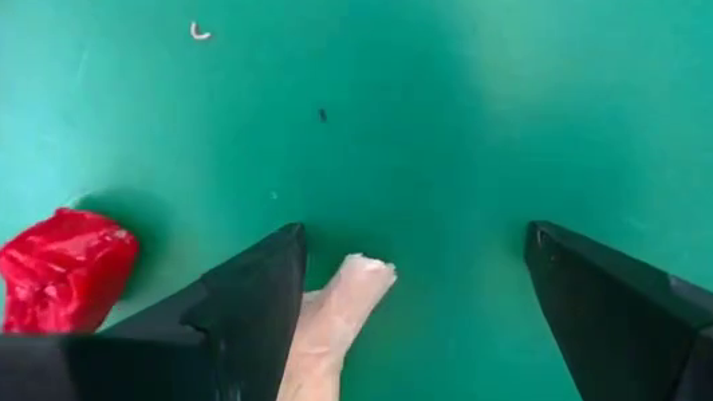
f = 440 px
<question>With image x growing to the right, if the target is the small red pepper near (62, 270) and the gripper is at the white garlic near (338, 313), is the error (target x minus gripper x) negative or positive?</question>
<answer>Negative</answer>
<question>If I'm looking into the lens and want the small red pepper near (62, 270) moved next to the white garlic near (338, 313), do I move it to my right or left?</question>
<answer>Left</answer>
